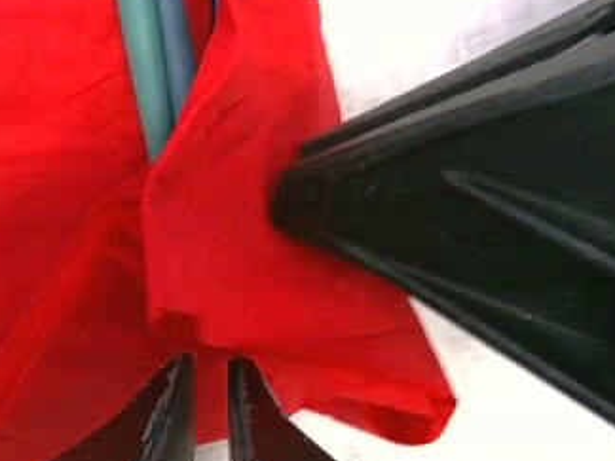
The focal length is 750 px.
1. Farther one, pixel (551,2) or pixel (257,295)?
pixel (551,2)
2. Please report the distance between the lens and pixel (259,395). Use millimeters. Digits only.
117
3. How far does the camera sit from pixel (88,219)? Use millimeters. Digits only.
157
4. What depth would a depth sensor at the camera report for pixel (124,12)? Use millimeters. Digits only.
164
